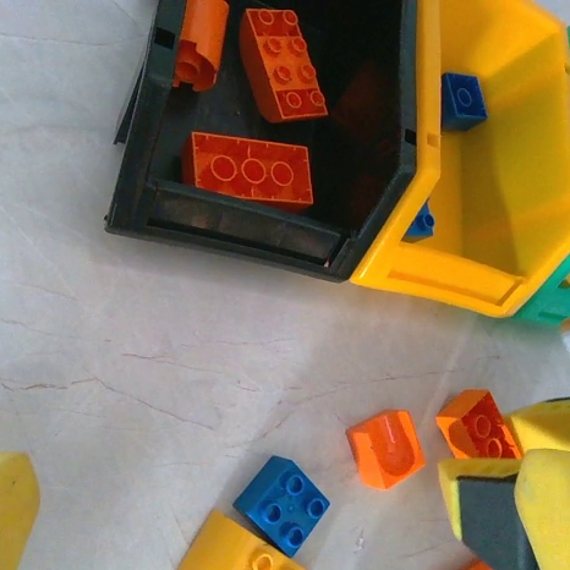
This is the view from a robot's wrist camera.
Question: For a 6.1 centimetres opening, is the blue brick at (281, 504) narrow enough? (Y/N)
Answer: Y

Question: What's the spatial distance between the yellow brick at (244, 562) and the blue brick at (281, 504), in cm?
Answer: roughly 2.9 centimetres

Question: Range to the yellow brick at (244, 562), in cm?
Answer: roughly 20.7 centimetres

